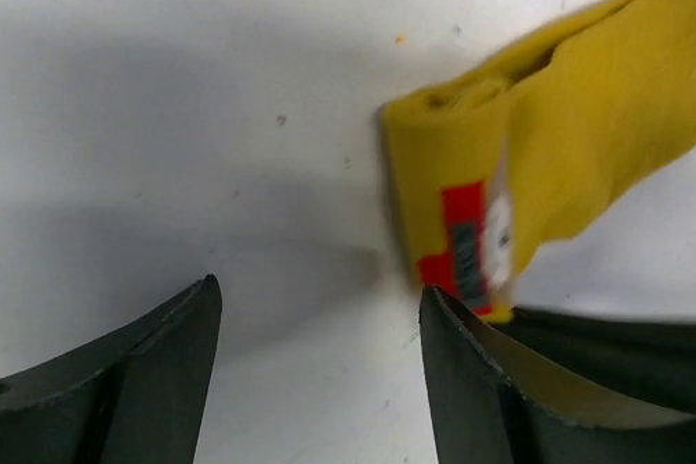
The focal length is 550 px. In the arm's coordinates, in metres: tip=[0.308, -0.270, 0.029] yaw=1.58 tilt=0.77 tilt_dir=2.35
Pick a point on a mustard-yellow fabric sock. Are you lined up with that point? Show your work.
Mustard-yellow fabric sock: at (614, 88)
Going straight down, the gripper lands at: (284, 269)
Error right in the image ≈ 0.126 m
Error up in the image ≈ 0.048 m
Image right, in the arm's axes = (cos(yaw), sin(yaw)) = (cos(1.58), sin(1.58)) = (-0.009, 1.000)
Image up, in the arm's axes = (-sin(yaw), cos(yaw)) = (-1.000, -0.009)
Move = error right × image right + error up × image up = 0.126 × (-0.009, 1.000) + 0.048 × (-1.000, -0.009) = (-0.049, 0.126) m
New position = tip + move = (0.308, -0.270) + (-0.049, 0.126) = (0.259, -0.144) m
Length of the move = √((-0.049)² + 0.126²) = 0.135 m
Lined up (within 0.02 m)? 0.135 ≥ 0.02, so no
